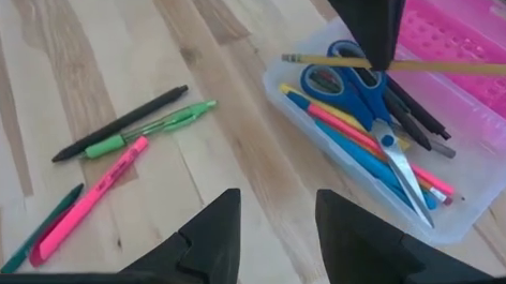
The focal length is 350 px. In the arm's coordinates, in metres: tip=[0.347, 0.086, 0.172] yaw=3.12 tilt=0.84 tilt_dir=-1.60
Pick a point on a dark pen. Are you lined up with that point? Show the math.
Dark pen: at (122, 120)
Going straight down, the gripper lands at: (256, 276)
Error right in the image: about -0.129 m
Error up in the image: about 0.142 m
Image right, in the arm's axes = (cos(yaw), sin(yaw)) = (cos(3.12), sin(3.12)) = (-1.000, 0.022)
Image up, in the arm's axes = (-sin(yaw), cos(yaw)) = (-0.022, -1.000)
Move = error right * image right + error up * image up = -0.129 * (-1.000, 0.022) + 0.142 * (-0.022, -1.000) = (0.126, -0.145) m
Goal = tip + move = (0.347, 0.086) + (0.126, -0.145) = (0.473, -0.059) m
Length of the move = sqrt(0.126^2 + (-0.145)^2) = 0.192 m
Lined up (within 0.02 m)? 0.192 >= 0.02, so no
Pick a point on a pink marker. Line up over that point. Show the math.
Pink marker: at (76, 215)
Going straight down, the gripper lands at: (256, 276)
Error right in the image: about -0.151 m
Error up in the image: about 0.047 m
Image right, in the arm's axes = (cos(yaw), sin(yaw)) = (cos(3.12), sin(3.12)) = (-1.000, 0.022)
Image up, in the arm's axes = (-sin(yaw), cos(yaw)) = (-0.022, -1.000)
Move = error right * image right + error up * image up = -0.151 * (-1.000, 0.022) + 0.047 * (-0.022, -1.000) = (0.150, -0.050) m
Goal = tip + move = (0.347, 0.086) + (0.150, -0.050) = (0.497, 0.036) m
Length of the move = sqrt(0.150^2 + (-0.050)^2) = 0.158 m
Already lined up (within 0.02 m)? 0.158 >= 0.02, so no
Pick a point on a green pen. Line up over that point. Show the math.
Green pen: at (151, 125)
Going straight down, the gripper lands at: (256, 276)
Error right in the image: about -0.100 m
Error up in the image: about 0.137 m
Image right, in the arm's axes = (cos(yaw), sin(yaw)) = (cos(3.12), sin(3.12)) = (-1.000, 0.022)
Image up, in the arm's axes = (-sin(yaw), cos(yaw)) = (-0.022, -1.000)
Move = error right * image right + error up * image up = -0.100 * (-1.000, 0.022) + 0.137 * (-0.022, -1.000) = (0.097, -0.139) m
Goal = tip + move = (0.347, 0.086) + (0.097, -0.139) = (0.444, -0.053) m
Length of the move = sqrt(0.097^2 + (-0.139)^2) = 0.169 m
Already lined up (within 0.02 m)? 0.169 >= 0.02, so no
